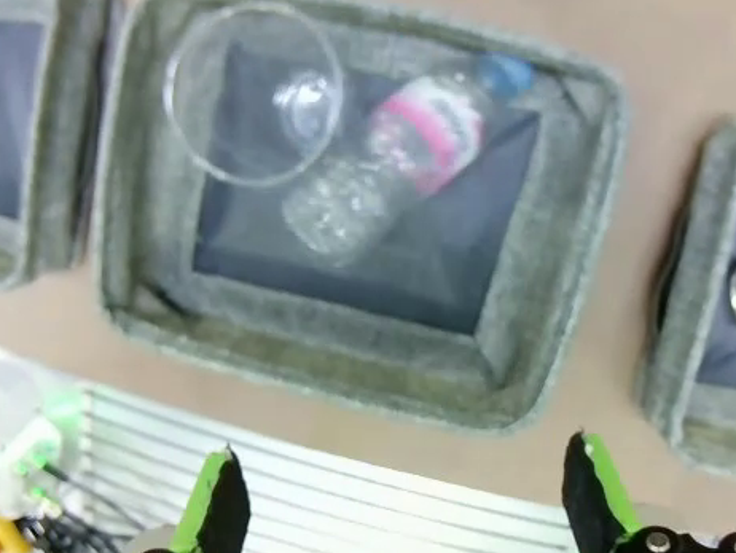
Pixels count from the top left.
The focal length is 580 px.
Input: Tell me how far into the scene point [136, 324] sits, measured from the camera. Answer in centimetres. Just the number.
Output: 36.1
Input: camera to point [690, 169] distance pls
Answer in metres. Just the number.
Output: 0.350
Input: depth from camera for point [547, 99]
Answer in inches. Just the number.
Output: 13.4
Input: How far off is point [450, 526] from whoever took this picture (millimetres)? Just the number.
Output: 603
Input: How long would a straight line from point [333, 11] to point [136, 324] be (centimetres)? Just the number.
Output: 22.8
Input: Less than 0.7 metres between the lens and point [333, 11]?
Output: Yes.
